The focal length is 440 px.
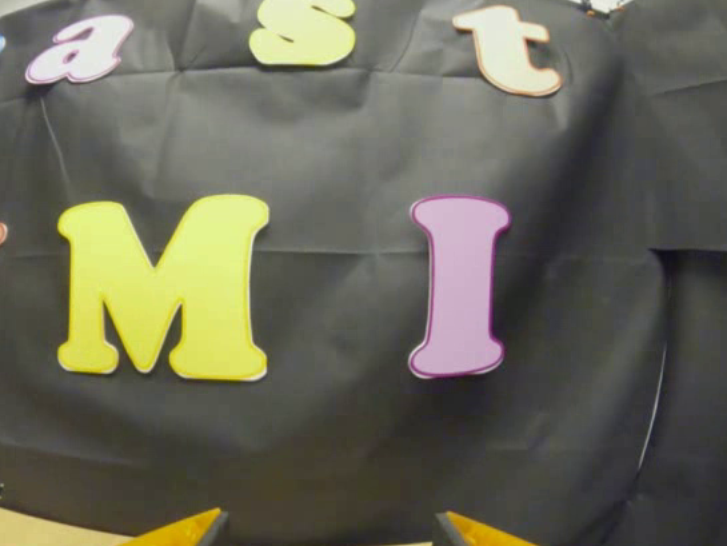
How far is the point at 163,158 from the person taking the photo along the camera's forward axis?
652mm

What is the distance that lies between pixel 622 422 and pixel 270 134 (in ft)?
2.80

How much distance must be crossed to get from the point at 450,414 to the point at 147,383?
49.4cm

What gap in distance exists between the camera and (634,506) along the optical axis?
0.61 m

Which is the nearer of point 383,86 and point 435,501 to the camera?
point 435,501

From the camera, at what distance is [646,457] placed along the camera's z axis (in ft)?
2.06

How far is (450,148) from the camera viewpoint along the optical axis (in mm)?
713

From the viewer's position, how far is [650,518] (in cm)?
56.6

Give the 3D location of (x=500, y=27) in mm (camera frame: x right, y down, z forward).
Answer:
(308, -631, 772)

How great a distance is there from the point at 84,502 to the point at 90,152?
2.372ft

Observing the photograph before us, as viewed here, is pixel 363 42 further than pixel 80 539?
Yes

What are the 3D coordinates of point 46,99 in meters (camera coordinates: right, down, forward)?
(-0.623, -0.434, 0.624)

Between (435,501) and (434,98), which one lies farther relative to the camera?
(434,98)

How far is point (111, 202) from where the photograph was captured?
62.6 cm

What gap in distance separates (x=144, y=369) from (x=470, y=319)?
0.52 metres

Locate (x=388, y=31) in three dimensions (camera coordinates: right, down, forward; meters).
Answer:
(0.060, -0.571, 0.755)

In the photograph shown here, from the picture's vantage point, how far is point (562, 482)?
2.097 feet

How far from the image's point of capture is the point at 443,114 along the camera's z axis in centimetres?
73.0

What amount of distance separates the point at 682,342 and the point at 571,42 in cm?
76.0

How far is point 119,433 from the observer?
57.2 centimetres

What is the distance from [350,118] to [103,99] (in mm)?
473
